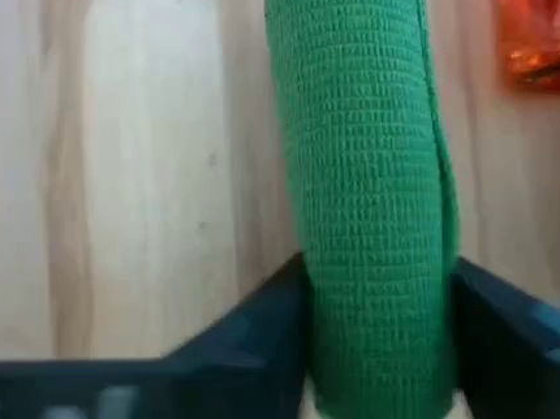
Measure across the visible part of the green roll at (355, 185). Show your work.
Physical span ≈ 3.6 cm
Endpoints: (290, 194), (452, 173)
Apparent span = √((452 - 290)² + (194 - 173)²) = 163 px
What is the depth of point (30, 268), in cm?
10.7
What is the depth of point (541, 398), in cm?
6.0
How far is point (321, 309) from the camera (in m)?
0.084
